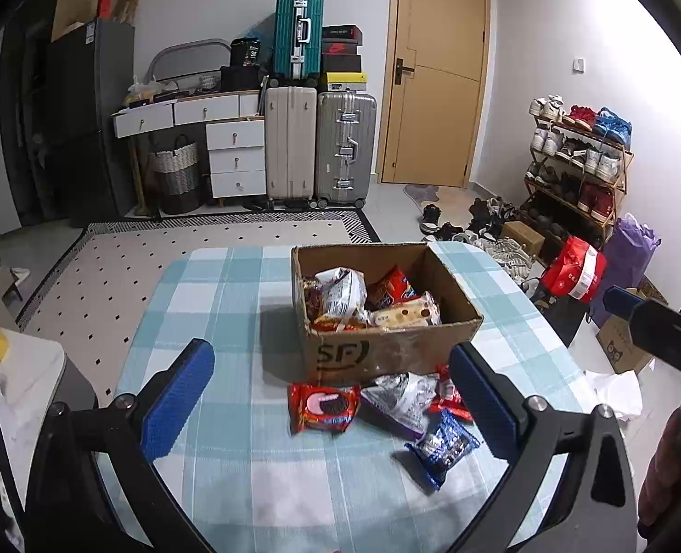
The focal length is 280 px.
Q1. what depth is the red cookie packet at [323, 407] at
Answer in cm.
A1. The camera sees the red cookie packet at [323, 407] at a depth of 34.6 cm.

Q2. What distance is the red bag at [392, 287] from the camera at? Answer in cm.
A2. The scene depth at the red bag at [392, 287] is 47.3 cm.

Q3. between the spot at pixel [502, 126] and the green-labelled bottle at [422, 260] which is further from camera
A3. This photo doesn't show any green-labelled bottle.

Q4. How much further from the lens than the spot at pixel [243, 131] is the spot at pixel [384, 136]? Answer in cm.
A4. The depth of the spot at pixel [384, 136] minus the depth of the spot at pixel [243, 131] comes out to 68.1 cm.

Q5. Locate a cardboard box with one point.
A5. [387, 335]

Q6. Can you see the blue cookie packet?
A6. yes

